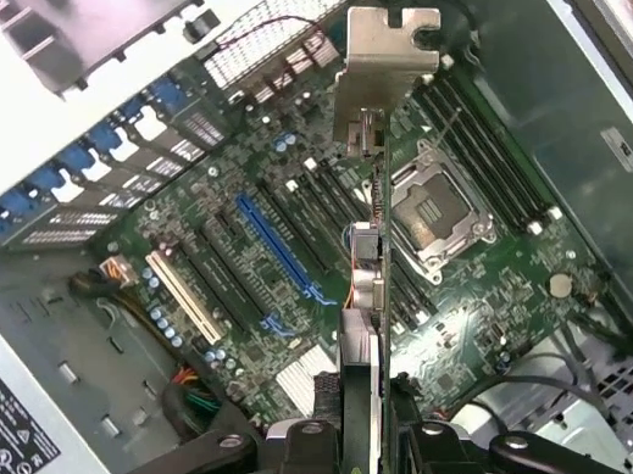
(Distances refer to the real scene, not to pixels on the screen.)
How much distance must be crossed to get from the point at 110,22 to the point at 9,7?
0.07 metres

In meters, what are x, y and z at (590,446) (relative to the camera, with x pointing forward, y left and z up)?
(0.306, -0.183, -0.140)

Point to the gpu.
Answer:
[366,300]

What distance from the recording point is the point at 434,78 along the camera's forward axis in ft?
1.24

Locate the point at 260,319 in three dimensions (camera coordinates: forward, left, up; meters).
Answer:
(0.389, 0.045, -0.067)

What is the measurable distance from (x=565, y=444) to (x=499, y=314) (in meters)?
0.11

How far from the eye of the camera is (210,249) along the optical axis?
15.22 inches

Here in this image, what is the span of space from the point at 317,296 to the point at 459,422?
0.16m

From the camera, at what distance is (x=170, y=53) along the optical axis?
239 millimetres

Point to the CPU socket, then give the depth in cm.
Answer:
[438,207], 38.4 cm

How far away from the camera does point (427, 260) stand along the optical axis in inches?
15.06

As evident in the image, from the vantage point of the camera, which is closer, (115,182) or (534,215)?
(115,182)

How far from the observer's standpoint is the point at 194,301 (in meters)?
0.38

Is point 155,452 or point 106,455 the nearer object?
point 106,455

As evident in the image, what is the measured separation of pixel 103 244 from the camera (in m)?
0.39

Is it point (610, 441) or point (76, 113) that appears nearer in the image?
point (76, 113)

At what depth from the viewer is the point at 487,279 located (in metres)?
0.39

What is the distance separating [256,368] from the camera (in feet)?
1.28

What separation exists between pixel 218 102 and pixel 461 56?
0.628 feet
